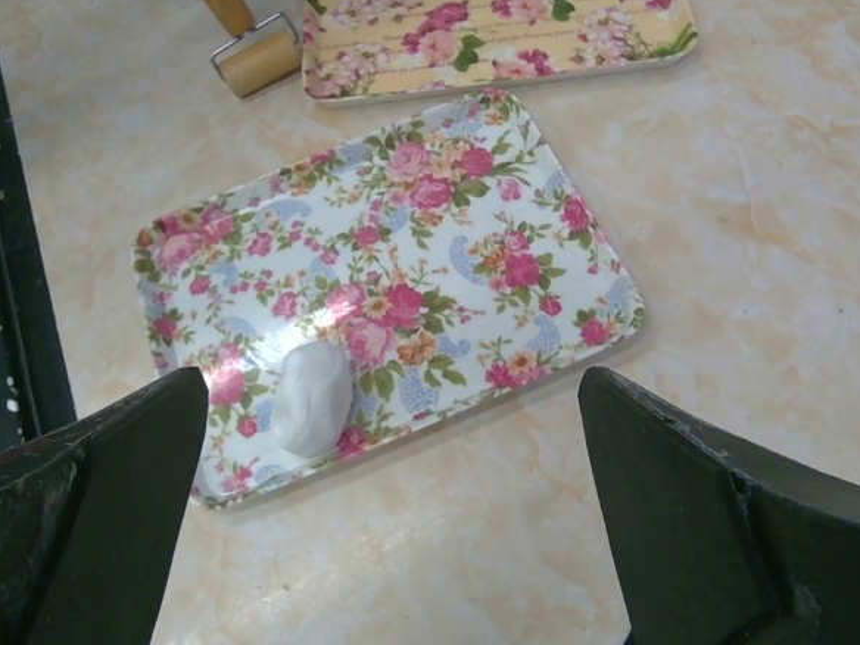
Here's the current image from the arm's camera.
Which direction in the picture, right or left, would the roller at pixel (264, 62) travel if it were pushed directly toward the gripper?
right
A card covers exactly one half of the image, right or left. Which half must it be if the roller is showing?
right
